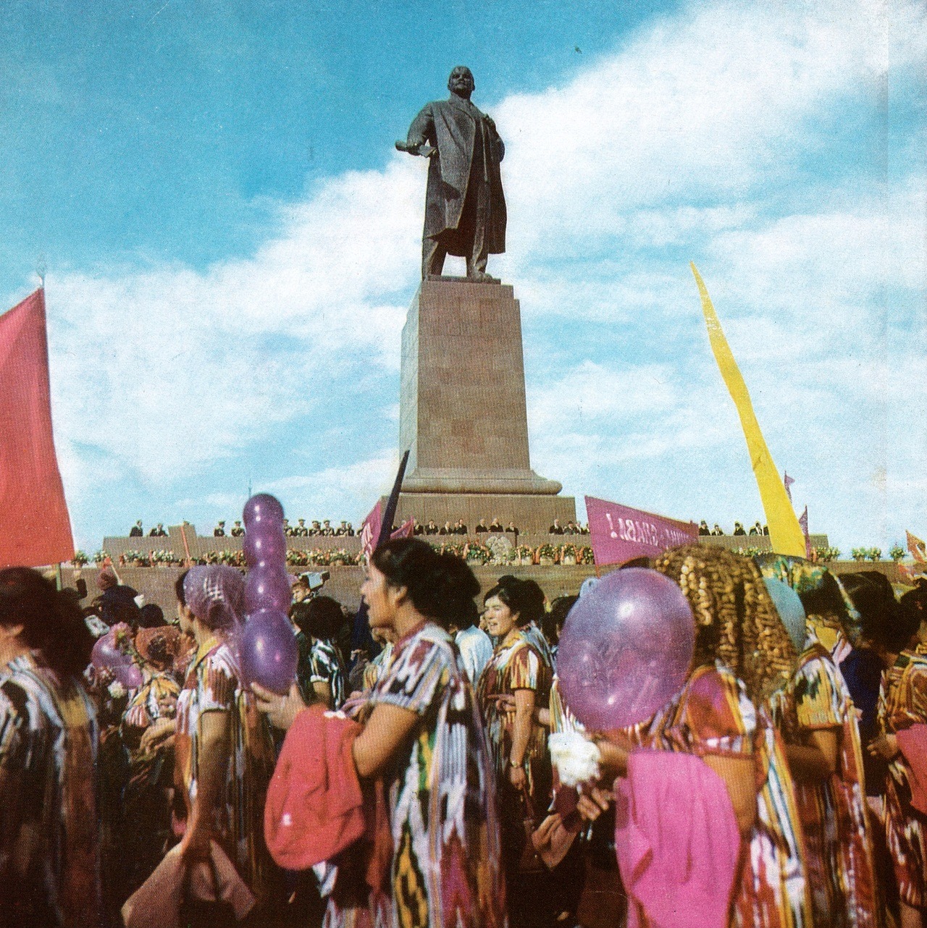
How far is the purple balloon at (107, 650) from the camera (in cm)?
499.2
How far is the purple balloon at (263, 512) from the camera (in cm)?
343.4
